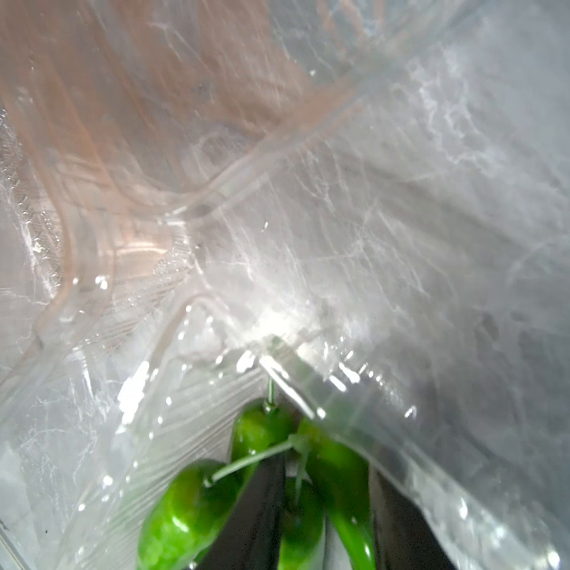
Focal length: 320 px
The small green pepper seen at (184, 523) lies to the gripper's left.
